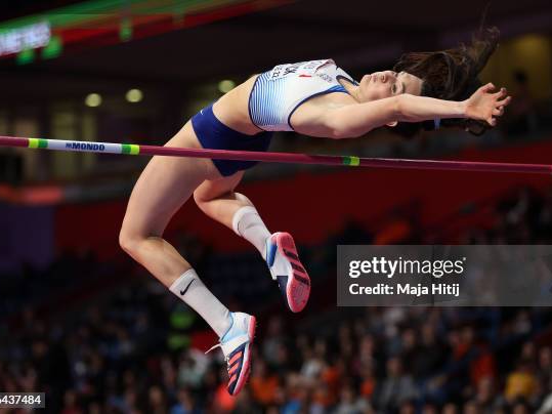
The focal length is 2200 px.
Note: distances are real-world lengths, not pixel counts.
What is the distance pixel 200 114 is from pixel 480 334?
11.6m

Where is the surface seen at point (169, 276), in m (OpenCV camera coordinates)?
(-0.51, 0.33, 10.64)

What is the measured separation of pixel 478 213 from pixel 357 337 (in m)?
4.19

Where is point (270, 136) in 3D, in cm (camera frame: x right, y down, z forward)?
(-3, -36, 1118)

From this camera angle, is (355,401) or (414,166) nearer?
(414,166)

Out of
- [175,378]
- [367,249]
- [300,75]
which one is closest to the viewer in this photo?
[300,75]

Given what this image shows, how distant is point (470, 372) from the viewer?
2084 cm

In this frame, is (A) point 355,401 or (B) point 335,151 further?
(B) point 335,151

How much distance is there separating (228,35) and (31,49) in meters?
2.87

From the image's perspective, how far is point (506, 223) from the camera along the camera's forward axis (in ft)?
78.3

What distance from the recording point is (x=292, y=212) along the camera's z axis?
33671 mm

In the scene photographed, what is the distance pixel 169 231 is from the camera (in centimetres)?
3512

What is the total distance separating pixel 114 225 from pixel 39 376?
12126mm

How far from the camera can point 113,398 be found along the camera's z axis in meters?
25.1

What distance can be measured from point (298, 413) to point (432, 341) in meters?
1.53

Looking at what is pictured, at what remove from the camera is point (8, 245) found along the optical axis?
4167 cm

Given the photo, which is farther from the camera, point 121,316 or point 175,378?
point 121,316

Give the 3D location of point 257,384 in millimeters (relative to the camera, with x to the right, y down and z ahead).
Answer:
(-194, 1867, 23165)

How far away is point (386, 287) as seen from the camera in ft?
40.5

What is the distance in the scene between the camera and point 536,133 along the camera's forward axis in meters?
27.5

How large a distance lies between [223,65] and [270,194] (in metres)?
2.85

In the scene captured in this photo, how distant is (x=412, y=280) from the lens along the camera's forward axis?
1237 centimetres

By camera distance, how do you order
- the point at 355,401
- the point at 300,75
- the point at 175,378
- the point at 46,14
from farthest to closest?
1. the point at 46,14
2. the point at 175,378
3. the point at 355,401
4. the point at 300,75
